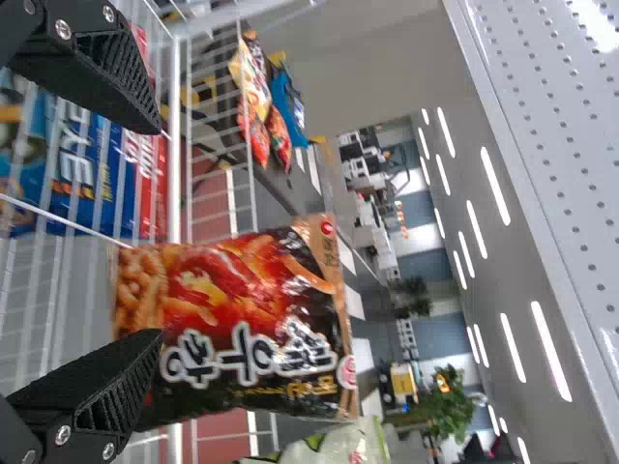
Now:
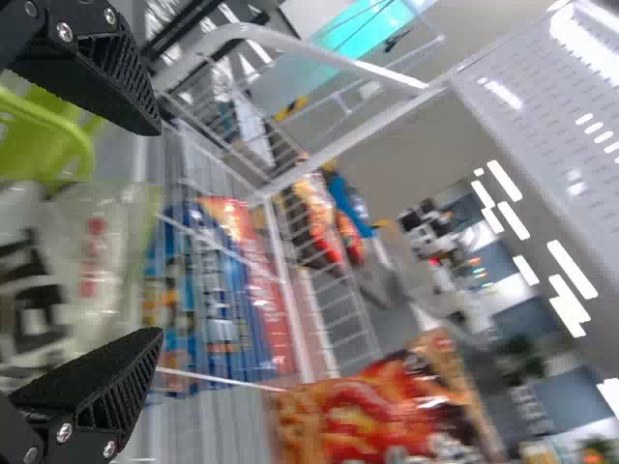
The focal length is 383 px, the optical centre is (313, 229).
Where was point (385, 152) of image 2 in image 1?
[341, 62]
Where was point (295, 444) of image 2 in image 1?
[131, 304]
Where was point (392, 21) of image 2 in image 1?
out of view
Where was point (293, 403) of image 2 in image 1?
[140, 261]
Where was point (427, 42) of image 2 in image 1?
out of view
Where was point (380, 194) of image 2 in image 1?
[325, 109]
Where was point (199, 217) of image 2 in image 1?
hidden
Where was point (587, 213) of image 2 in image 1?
[519, 123]
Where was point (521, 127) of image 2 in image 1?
[483, 15]
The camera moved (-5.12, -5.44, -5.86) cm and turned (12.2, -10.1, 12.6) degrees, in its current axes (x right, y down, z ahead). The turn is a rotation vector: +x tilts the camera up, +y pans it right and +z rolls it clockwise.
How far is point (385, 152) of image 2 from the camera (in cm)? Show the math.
In image 1: (341, 62)
Lens distortion: small
Without the rotation = (341, 62) rotated by (-12.2, 10.1, -12.6) degrees = (379, 140)
Disparity in y = 140 - 152 = -12 px
Pixels from centre = 140 - 229 = -89 px
Depth = (focal length × move down - pixels from centre × move ahead) / disparity = (383 × (-5.44) - (-89) × (-5.86)) / (-12) = (-2083.52 - 521.54) / (-12) = -2605.06 / (-12) = 217.1 cm
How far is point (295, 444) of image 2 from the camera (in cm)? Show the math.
In image 1: (131, 304)
Lens distortion: small
Without the rotation = (131, 304) rotated by (-12.2, 10.1, -12.6) degrees = (227, 418)
Disparity in x = 227 - 295 = -68 px
Pixels from centre = 227 - 313 = -86 px
Depth = (focal length × move right - pixels from centre × move ahead) / disparity = (383 × (-5.12) - (-86) × (-5.86)) / (-68) = (-1960.96 - 503.96) / (-68) = -2464.92 / (-68) = 36.2 cm
